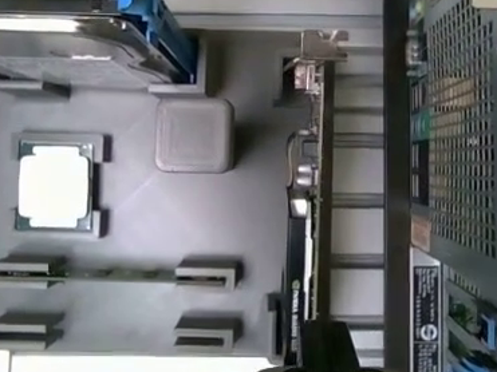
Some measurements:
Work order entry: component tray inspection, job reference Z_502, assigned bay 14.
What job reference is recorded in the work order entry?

The recorded job reference is Z_502.

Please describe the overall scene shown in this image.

The image shows several computer components held in a grey tray fitted with raised holders. Beside the tray there are dark rails and a perforated metal panel with electronic parts around it.

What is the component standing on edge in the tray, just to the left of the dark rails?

A computer expansion card.

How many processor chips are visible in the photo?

One processor chip.

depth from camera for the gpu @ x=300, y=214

I'd say 25.8 centimeters.

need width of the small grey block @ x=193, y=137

I'd say 3.0 centimeters.

